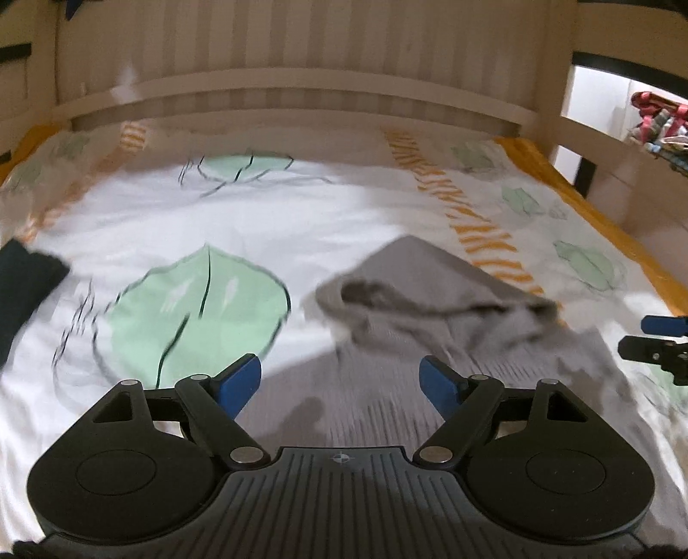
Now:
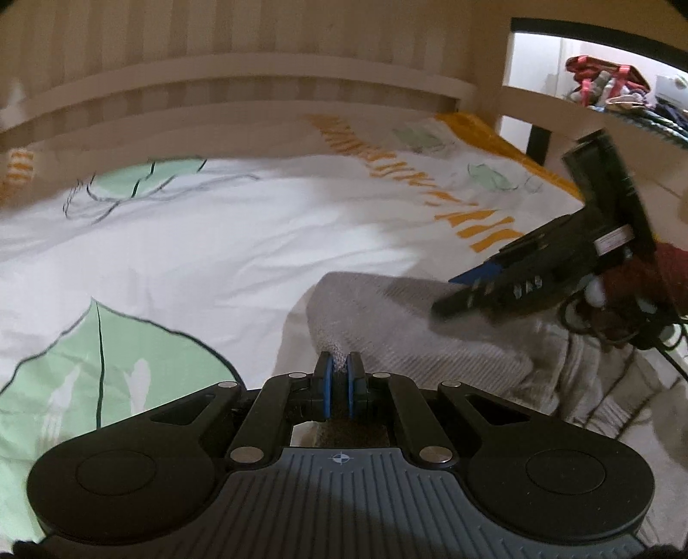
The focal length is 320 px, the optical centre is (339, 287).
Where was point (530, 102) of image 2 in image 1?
[582, 135]
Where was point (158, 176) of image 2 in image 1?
[255, 168]
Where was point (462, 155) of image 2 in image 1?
[504, 178]
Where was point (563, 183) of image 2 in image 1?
[592, 214]
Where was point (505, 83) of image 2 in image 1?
[563, 114]
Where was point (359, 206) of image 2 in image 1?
[394, 211]
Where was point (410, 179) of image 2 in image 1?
[445, 195]
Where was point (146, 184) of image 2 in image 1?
[246, 173]
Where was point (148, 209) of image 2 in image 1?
[248, 192]
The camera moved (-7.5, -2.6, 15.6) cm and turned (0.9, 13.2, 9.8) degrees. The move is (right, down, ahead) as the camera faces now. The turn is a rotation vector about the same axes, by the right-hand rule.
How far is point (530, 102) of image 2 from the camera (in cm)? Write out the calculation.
Same point in image 1: (582, 135)
Lens distortion: too large to triangulate
Estimated depth ≈ 72.3 cm
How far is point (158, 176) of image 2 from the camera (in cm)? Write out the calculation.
Same point in image 1: (255, 168)
Lens distortion: too large to triangulate
Estimated depth ≈ 40.8 cm
